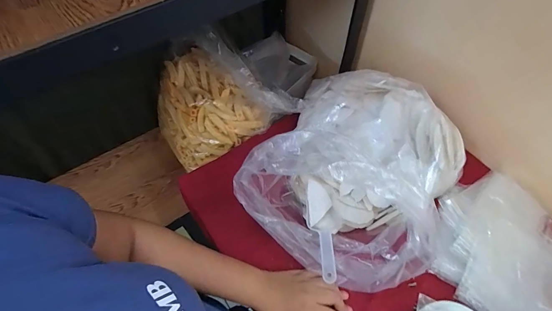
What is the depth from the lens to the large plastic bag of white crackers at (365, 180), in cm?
45.0
